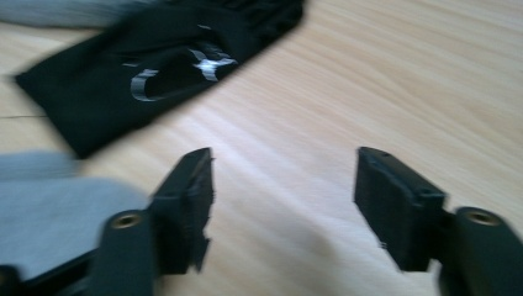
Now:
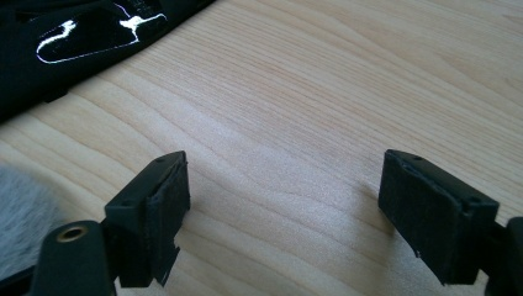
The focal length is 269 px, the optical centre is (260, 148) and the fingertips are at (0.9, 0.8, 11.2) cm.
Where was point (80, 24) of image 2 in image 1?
[164, 66]
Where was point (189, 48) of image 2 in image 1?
[253, 89]
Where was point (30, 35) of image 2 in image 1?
[126, 76]
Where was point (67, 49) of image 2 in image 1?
[153, 89]
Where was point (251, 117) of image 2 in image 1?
[304, 152]
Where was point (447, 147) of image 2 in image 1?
[470, 188]
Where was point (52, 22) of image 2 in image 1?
[142, 65]
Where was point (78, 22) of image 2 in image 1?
[163, 65]
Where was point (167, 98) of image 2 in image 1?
[236, 131]
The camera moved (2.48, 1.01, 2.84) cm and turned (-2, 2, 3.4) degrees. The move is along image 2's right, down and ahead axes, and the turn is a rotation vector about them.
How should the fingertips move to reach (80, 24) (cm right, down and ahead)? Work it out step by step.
Match in image 1: (164, 66)
Lens distortion: small
Without the rotation = (164, 66) rotated by (2, -2, -3.4) degrees = (147, 61)
Disparity in x = 147 − 80 = 67 px
Pixels from centre = 147 − 260 = -113 px
Depth = (focal length × move right − pixels from centre × move ahead) ÷ disparity = (269 × 2.48 − (-113) × 2.84) ÷ 67 = (667.12 − (-320.92)) ÷ 67 = 988.04 ÷ 67 = 14.7 cm
Right of the camera = (x − centre x) × depth ÷ focal length = (80 − 260) × 14.7 ÷ 269 = -9.8 cm
Down from the camera = (y − centre y) × depth ÷ focal length = (24 − 148) × 14.7 ÷ 269 = -6.8 cm
Offset = (right, down, depth) − fingertips = (-9.8, -6.8, 14.7) − (0.9, 0.8, 11.2) = (-10.7, -7.6, 3.5) cm
Between the fingers? no
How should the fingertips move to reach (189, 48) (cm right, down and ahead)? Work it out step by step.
Match in image 1: (253, 89)
Lens distortion: small
Without the rotation = (253, 89) rotated by (2, -2, -3.4) degrees = (240, 80)
Disparity in x = 240 − 189 = 51 px
Pixels from centre = 240 − 260 = -20 px
Depth = (focal length × move right − pixels from centre × move ahead) ÷ disparity = (269 × 2.48 − (-20) × 2.84) ÷ 51 = (667.12 − (-56.8)) ÷ 51 = 723.92 ÷ 51 = 14.2 cm
Right of the camera = (x − centre x) × depth ÷ focal length = (189 − 260) × 14.2 ÷ 269 = -3.7 cm
Down from the camera = (y − centre y) × depth ÷ focal length = (48 − 148) × 14.2 ÷ 269 = -5.3 cm
Offset = (right, down, depth) − fingertips = (-3.7, -5.3, 14.2) − (0.9, 0.8, 11.2) = (-4.6, -6.1, 3.0) cm
Between the fingers? no
